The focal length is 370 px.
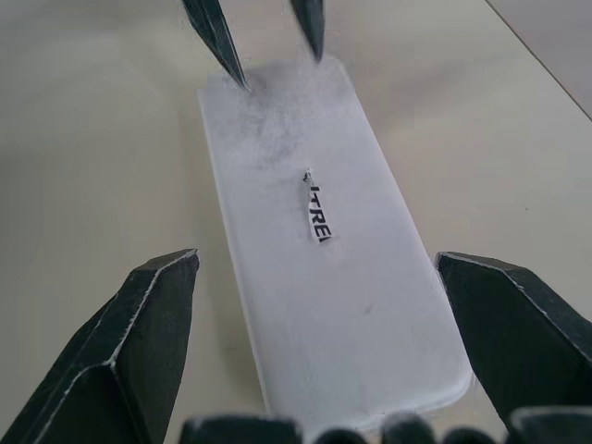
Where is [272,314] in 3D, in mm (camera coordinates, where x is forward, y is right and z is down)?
(168, -10, 42)

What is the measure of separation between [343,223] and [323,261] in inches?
0.87

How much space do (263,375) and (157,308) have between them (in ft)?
0.33

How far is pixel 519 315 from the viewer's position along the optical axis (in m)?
0.07

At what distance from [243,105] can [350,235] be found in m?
0.11

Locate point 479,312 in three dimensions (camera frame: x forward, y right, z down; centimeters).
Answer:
(8.2, 4.2, 2.0)

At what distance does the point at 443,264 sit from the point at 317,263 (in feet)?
0.27

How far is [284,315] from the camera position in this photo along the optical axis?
166 millimetres

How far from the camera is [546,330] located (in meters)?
0.06

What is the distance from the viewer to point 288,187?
0.19 metres

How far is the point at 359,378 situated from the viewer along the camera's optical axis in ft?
0.50

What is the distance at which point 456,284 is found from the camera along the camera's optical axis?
3.60 inches

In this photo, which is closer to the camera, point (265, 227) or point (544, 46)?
point (265, 227)

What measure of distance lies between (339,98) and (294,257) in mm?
104

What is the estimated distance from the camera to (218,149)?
8.23 inches

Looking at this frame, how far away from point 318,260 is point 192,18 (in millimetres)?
129

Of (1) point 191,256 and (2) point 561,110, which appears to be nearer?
(1) point 191,256

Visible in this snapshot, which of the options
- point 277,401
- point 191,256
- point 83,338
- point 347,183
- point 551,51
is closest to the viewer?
point 83,338

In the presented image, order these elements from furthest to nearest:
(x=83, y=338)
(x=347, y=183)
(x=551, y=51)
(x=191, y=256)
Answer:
(x=551, y=51) > (x=347, y=183) > (x=191, y=256) > (x=83, y=338)

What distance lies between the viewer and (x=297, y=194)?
190 millimetres

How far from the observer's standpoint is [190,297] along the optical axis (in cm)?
9.4

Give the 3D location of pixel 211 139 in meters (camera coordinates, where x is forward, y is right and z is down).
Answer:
(0.213, -0.048, -0.050)

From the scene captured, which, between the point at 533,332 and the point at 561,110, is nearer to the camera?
the point at 533,332
